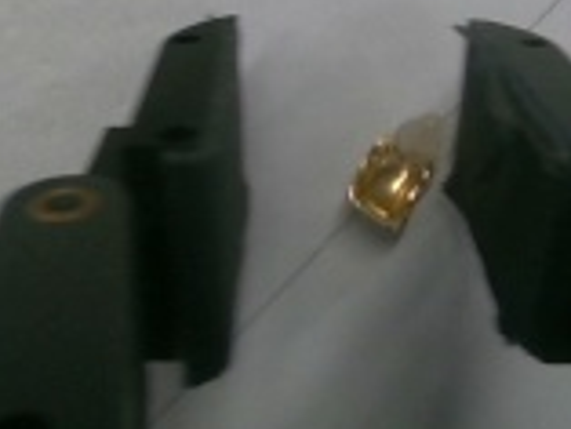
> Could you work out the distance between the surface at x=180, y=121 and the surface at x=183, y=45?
The 3D distance between the surface at x=180, y=121 and the surface at x=183, y=45 comes to 1.8 centimetres.
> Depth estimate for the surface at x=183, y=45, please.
The distance from the camera to the surface at x=183, y=45 comes out to 9.4 centimetres.
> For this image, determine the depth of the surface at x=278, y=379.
The estimated depth of the surface at x=278, y=379 from the camera is 10.9 centimetres.
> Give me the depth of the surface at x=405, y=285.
The distance from the camera to the surface at x=405, y=285 is 11.0 centimetres.
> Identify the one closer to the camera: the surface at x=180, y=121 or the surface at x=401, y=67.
Between the surface at x=180, y=121 and the surface at x=401, y=67, the one more in the foreground is the surface at x=180, y=121.
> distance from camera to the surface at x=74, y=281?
The camera depth at the surface at x=74, y=281 is 6.6 centimetres.
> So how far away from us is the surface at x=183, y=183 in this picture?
From where the picture was taken, the surface at x=183, y=183 is about 7.4 centimetres away.
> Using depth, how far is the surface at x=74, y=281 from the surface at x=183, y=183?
The Euclidean distance from the surface at x=74, y=281 to the surface at x=183, y=183 measures 1.4 centimetres.
